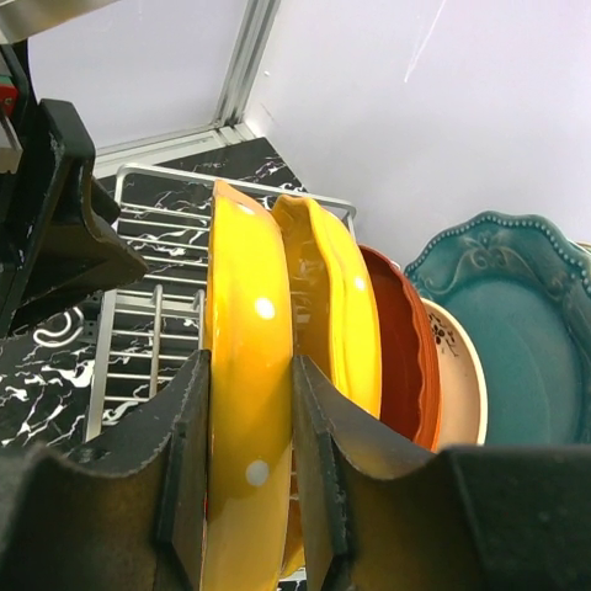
For someone facing the lens head-on, which arm, left or right, would have to reach across their body to touch the dish rack at (x=149, y=319)?
a. left
b. right
a. left
To shove the dish rack at (x=149, y=319) toward the middle of the image, which side of it do you press on, left or right?
a. left
b. right
a. left
